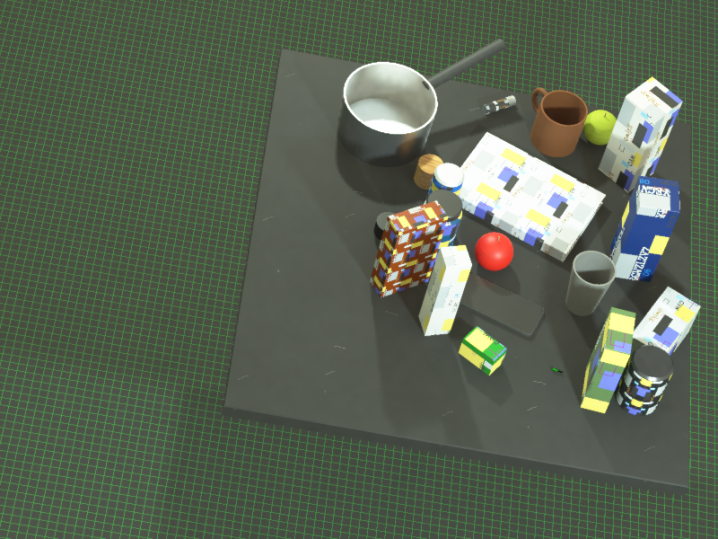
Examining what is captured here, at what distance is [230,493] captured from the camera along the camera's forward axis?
4.599 metres

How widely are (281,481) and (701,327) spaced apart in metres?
1.026

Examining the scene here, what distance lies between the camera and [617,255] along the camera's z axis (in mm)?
4121

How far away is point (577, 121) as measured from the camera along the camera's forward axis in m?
4.310

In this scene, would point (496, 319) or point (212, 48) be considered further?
point (212, 48)

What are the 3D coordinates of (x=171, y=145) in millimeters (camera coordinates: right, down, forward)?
(-408, -269, 5119)

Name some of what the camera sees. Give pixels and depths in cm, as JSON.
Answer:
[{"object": "cup", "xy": [589, 281], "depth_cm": 408.8}, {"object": "box", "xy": [483, 350], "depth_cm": 394.4}]

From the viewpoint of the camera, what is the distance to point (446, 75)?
4.241 meters

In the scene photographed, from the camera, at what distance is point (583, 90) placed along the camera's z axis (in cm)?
542.9

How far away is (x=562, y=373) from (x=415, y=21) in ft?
5.500

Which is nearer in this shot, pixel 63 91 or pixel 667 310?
pixel 667 310

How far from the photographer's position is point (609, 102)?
17.776 ft

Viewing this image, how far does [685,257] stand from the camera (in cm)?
420.2

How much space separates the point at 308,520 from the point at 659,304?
0.939 metres

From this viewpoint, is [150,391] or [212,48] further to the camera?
[212,48]

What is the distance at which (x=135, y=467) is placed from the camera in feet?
15.091

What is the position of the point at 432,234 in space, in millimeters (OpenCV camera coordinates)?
(123, -58, 3951)

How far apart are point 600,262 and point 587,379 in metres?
0.220
